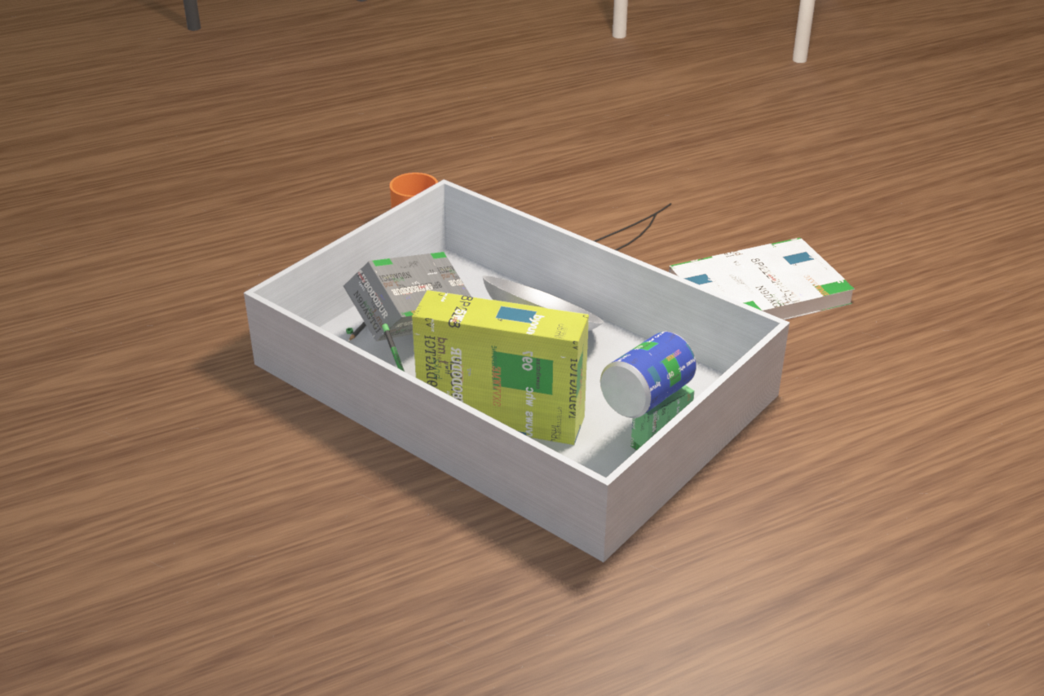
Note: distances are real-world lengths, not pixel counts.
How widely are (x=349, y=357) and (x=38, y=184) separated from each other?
2.898 ft

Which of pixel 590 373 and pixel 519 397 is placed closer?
pixel 519 397

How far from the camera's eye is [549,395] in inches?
63.36

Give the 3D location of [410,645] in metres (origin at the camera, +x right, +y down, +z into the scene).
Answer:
(-0.120, 0.321, 1.386)

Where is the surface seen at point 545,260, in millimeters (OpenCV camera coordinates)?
(34, -129, 1895)

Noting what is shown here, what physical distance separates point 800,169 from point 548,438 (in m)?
0.86

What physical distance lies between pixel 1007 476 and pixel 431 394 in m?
0.72

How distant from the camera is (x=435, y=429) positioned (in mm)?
1579

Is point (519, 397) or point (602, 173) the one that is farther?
point (602, 173)

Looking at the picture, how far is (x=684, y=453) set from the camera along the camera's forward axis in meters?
1.55

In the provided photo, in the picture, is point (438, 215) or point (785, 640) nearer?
point (785, 640)

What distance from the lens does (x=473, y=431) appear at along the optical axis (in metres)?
1.53

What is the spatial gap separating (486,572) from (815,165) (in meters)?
1.12

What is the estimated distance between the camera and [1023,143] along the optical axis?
2.33 meters

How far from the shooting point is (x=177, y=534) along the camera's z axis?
152.1 centimetres

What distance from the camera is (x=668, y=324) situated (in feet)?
5.89

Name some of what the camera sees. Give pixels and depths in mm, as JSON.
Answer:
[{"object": "book", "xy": [771, 279], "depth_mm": 1916}, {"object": "can", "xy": [648, 374], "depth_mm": 1530}]

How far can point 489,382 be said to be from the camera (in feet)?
5.32
